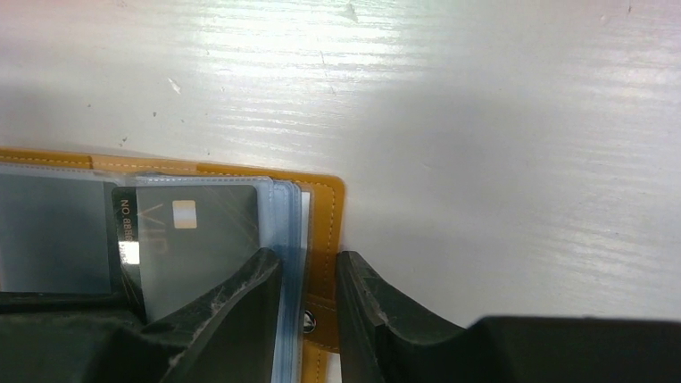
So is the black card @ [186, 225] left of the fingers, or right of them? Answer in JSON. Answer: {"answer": "left"}
